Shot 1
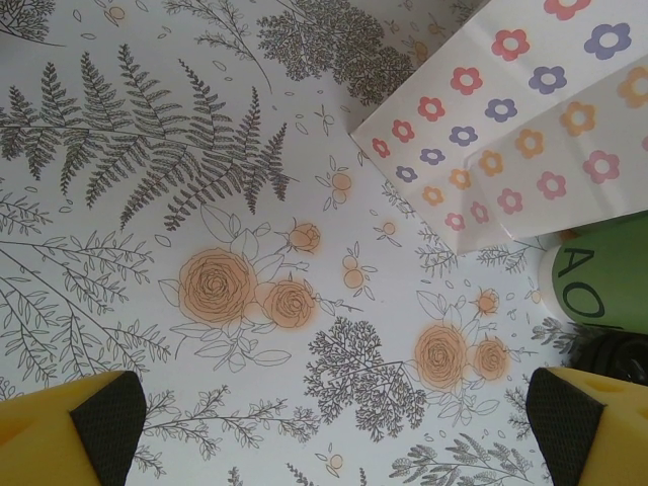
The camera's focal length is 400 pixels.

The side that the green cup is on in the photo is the right.
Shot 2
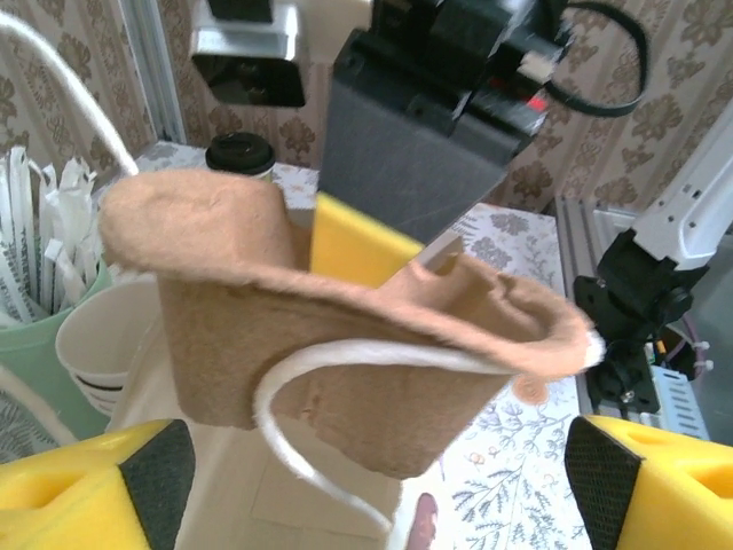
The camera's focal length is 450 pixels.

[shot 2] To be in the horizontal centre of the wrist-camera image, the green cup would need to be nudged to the right.
